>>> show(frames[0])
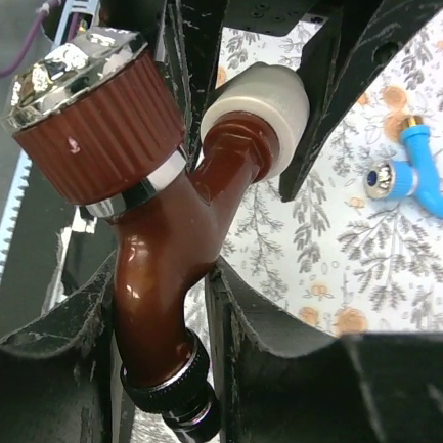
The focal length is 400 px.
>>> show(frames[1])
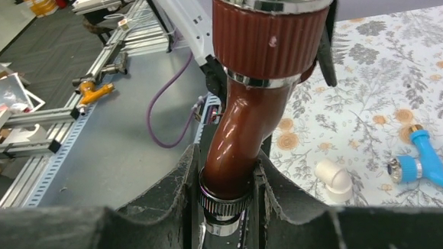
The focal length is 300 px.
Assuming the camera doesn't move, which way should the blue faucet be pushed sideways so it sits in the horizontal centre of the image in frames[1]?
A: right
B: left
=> B
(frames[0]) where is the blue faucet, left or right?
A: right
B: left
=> A
